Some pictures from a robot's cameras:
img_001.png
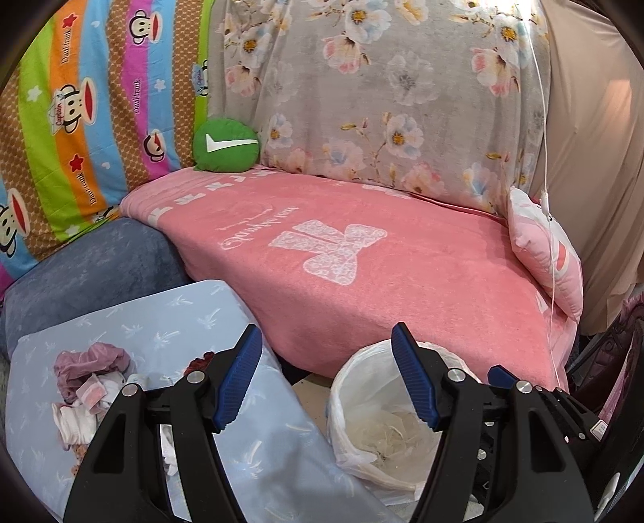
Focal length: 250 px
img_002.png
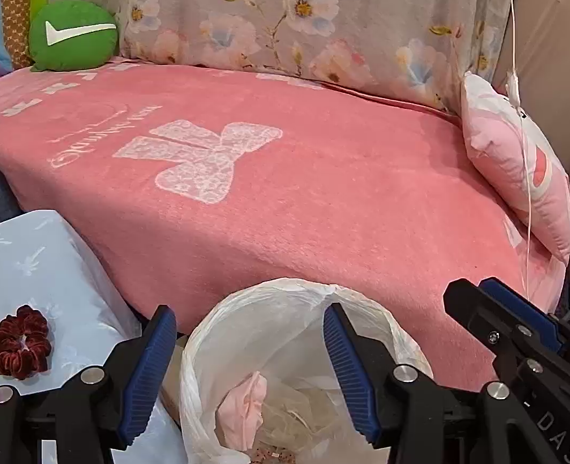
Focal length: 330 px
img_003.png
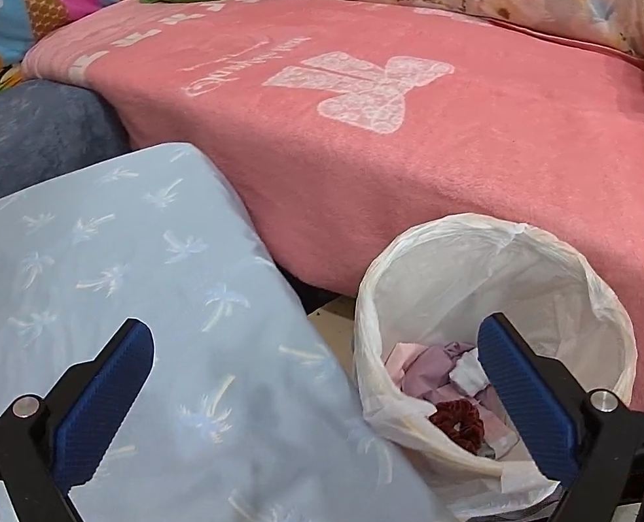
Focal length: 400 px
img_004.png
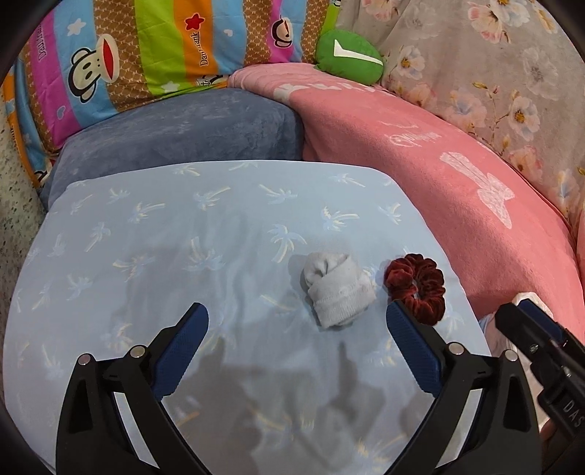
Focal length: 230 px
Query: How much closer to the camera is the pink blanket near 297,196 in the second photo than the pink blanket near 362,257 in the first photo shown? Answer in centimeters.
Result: 8.5
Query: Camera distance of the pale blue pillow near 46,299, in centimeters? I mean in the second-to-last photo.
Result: 32.0
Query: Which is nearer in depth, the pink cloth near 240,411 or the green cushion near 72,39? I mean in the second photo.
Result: pink cloth
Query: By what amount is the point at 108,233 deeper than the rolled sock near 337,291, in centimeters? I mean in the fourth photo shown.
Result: 4.3
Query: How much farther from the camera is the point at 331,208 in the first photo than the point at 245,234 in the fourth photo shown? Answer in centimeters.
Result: 52.3
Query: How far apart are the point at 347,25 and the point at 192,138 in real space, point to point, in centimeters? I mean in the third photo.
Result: 43.5
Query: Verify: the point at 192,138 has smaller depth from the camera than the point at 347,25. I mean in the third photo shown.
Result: Yep.
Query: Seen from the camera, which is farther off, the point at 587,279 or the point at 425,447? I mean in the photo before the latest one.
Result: point at 587,279
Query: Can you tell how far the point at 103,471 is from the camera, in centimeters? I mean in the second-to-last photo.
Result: 22.2
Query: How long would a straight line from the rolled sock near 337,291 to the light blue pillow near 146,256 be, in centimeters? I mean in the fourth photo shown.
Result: 20.1
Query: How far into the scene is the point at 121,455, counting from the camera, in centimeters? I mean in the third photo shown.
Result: 23.3
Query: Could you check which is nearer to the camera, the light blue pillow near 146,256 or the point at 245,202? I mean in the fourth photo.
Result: light blue pillow near 146,256
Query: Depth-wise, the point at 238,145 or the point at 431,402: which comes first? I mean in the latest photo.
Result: point at 431,402
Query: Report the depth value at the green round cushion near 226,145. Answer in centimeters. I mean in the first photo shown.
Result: 104.6
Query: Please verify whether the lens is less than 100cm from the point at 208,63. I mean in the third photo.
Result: Yep.
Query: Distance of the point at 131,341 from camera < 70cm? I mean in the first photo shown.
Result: Yep.
